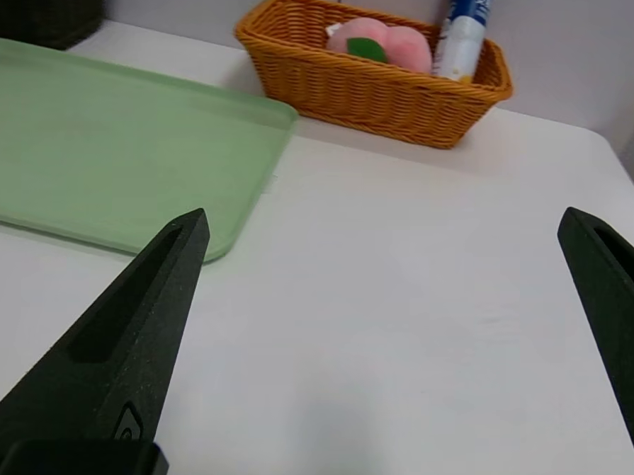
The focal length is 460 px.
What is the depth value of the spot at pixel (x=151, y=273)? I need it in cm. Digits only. 10.3
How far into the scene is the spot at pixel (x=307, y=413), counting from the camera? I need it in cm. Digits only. 25.2
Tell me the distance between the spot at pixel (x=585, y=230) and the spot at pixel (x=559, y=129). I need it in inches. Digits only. 23.4
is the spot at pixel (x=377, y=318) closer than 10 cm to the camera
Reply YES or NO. NO
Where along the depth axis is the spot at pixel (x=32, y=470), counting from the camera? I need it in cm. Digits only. 6.1
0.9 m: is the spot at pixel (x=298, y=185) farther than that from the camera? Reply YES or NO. NO
